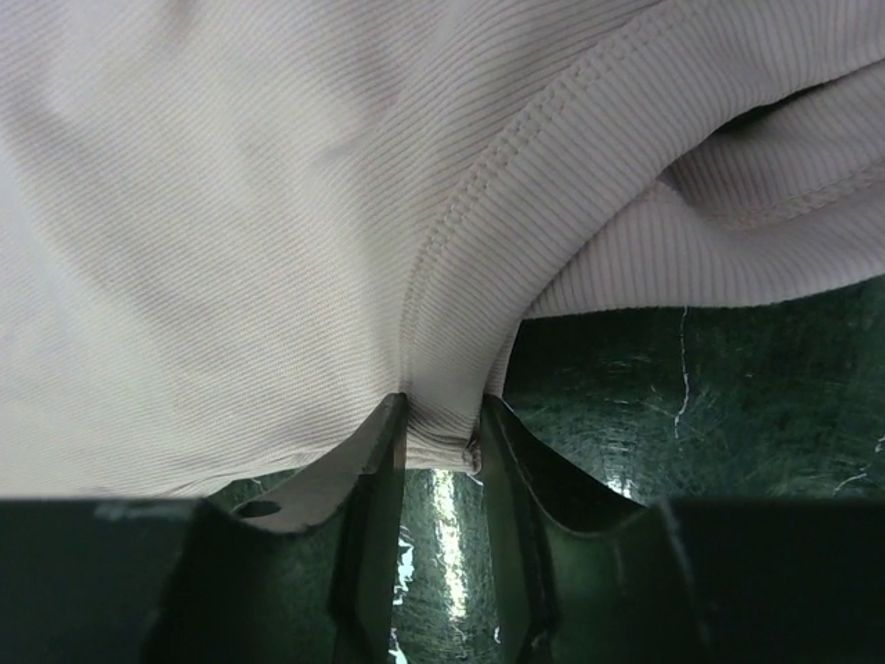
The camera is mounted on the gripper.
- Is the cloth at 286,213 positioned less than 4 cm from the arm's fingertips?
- no
